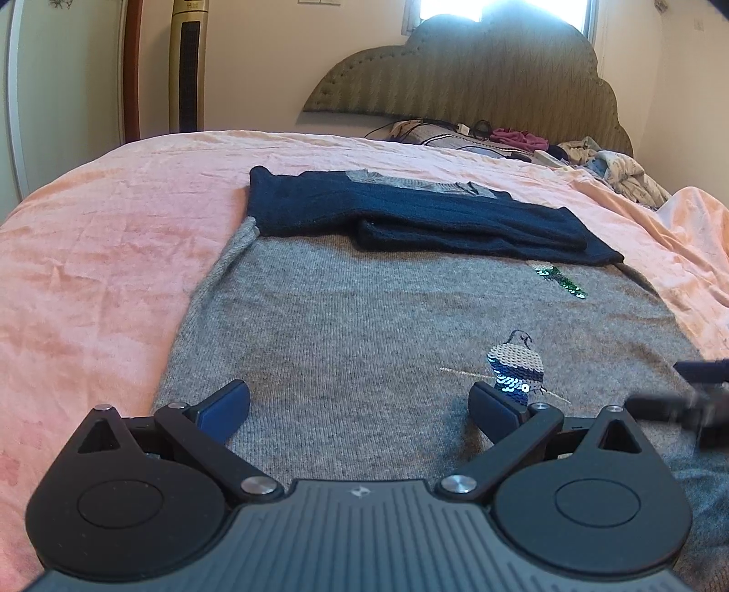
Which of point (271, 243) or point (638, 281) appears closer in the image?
point (271, 243)

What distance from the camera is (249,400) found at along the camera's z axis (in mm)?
133

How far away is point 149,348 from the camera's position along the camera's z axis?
15.4cm

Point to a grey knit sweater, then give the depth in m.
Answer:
(365, 328), 0.184 m

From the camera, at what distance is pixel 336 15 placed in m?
1.00

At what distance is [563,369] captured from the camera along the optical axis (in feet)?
0.57

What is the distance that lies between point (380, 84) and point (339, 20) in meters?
0.34

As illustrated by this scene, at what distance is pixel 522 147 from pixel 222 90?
126.5cm

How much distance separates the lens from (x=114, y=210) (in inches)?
11.05

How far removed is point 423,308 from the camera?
0.20 m

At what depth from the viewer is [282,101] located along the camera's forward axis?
1175mm

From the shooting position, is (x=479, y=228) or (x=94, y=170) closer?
(x=479, y=228)

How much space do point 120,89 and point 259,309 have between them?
57.37 inches

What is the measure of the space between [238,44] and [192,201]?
3.824 feet

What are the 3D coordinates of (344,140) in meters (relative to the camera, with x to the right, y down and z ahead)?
(-0.028, -0.317, 0.611)

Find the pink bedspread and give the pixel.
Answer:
(100, 255)

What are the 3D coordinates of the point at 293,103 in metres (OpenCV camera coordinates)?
(-0.262, -0.807, 1.191)

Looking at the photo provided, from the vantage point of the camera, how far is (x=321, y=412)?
0.14 m

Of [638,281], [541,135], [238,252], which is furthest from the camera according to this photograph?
[541,135]
